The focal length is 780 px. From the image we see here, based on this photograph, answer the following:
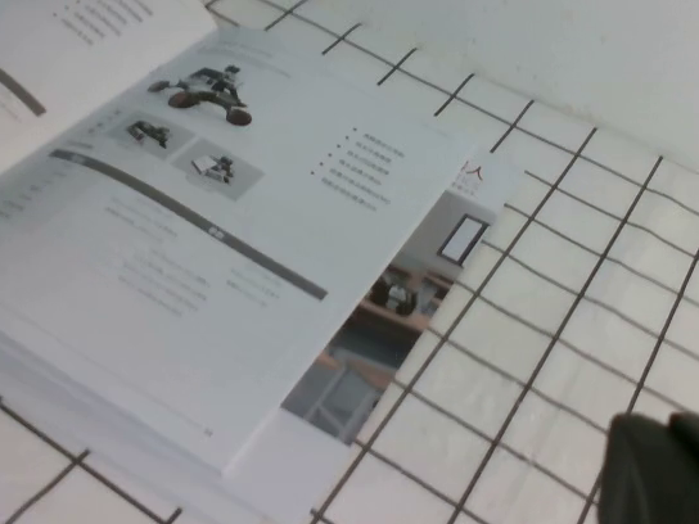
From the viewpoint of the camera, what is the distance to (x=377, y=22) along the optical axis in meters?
0.590

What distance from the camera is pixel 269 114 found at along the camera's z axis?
477 mm

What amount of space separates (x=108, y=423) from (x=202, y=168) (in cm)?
15.7

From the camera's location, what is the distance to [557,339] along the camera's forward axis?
1.352 feet

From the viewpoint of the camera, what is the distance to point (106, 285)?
372mm

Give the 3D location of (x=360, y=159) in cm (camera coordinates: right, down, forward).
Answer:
(0.7, -6.1, 46.8)

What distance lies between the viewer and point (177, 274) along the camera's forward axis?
38.4 cm

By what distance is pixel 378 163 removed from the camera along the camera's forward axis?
469 mm

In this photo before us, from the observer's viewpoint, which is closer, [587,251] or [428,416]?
[428,416]

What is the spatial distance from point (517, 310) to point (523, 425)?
0.072 m

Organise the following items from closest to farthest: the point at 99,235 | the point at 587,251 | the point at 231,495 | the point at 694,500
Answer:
the point at 694,500 < the point at 231,495 < the point at 99,235 < the point at 587,251

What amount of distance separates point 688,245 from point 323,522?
28.9cm

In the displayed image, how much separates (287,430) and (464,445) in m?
0.083

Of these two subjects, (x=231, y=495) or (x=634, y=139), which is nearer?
(x=231, y=495)

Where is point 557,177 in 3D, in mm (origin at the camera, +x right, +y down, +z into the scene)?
(133, -54, 500)

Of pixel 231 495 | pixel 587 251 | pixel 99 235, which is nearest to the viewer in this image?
pixel 231 495

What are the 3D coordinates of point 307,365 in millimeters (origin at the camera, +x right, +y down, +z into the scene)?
(-20, 49, 366)

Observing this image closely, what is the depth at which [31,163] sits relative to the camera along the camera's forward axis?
0.418 metres

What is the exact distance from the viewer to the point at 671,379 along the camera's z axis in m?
0.407

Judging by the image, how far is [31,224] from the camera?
388 millimetres

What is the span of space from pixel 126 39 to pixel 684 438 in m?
0.466

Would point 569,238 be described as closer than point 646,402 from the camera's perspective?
No

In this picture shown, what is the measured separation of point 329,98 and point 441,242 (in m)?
0.130
